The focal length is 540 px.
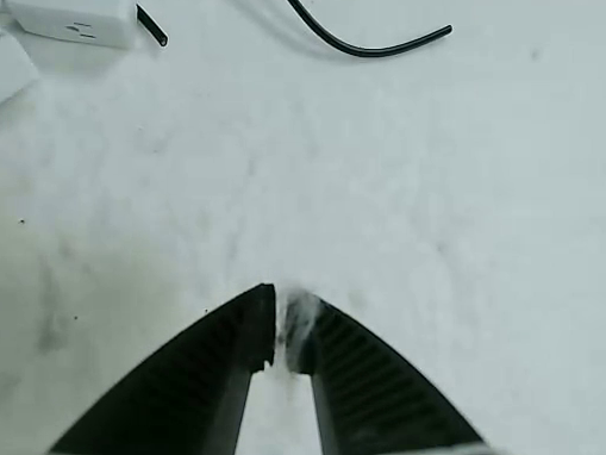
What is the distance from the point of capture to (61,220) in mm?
222

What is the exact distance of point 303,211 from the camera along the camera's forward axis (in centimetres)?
23.7

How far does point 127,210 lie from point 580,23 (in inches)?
10.06

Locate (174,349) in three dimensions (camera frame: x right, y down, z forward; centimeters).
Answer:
(-2.7, 2.5, 11.2)

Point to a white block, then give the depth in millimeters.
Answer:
(69, 2), 219 millimeters

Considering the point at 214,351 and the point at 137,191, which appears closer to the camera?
the point at 214,351

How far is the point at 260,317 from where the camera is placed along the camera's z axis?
0.127 meters

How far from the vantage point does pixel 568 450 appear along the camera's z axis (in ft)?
0.707

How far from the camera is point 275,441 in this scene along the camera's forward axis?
203mm

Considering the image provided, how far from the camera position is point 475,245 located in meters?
0.242

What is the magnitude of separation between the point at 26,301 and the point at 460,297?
6.91 inches

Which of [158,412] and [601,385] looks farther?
[601,385]

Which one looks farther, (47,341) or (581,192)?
(581,192)

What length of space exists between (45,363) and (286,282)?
0.316 feet

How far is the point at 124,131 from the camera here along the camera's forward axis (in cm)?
23.9

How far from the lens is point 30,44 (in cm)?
24.8

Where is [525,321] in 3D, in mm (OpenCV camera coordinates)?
(95, 40, 232)

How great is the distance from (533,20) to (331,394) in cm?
26.6
